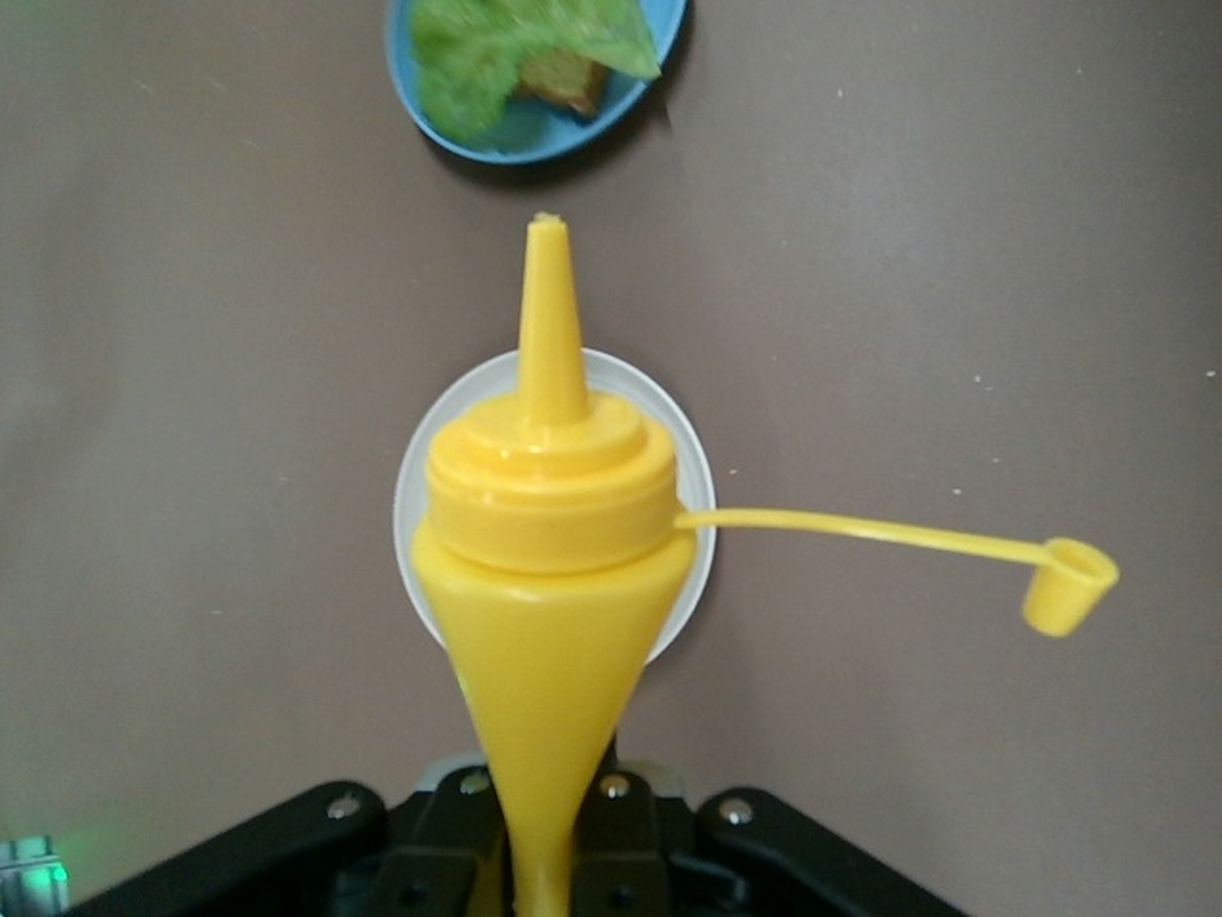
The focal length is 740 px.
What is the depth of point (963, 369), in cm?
37.9
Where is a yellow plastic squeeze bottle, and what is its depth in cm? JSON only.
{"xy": [554, 554], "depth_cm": 9.7}
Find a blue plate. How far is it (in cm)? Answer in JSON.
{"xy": [537, 132], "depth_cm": 47.1}
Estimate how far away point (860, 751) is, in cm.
37.6
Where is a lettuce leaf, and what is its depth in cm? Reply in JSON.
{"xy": [472, 46], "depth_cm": 46.8}
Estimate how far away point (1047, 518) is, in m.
0.358
